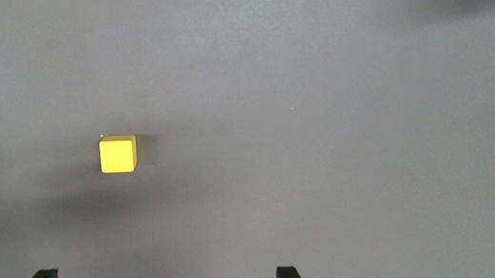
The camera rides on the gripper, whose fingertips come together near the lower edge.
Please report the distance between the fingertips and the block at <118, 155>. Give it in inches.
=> Estimated at 15.9 inches.
